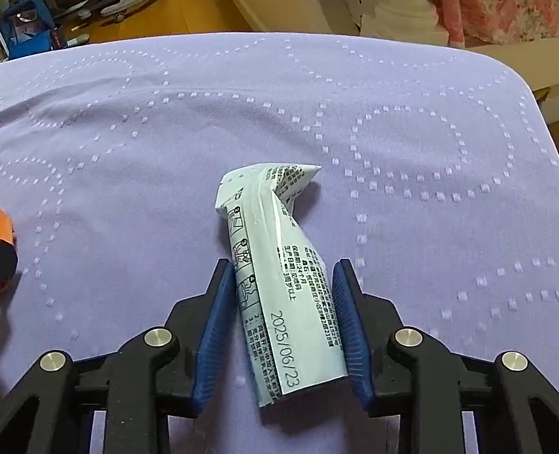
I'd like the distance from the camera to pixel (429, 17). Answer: approximately 39.4 cm
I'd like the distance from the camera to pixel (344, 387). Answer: approximately 10.6 cm
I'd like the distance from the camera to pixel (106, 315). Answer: approximately 12.7 cm
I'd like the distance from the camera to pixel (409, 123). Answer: approximately 16.3 cm
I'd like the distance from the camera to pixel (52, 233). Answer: approximately 15.2 cm
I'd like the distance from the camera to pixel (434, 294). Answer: approximately 11.8 cm
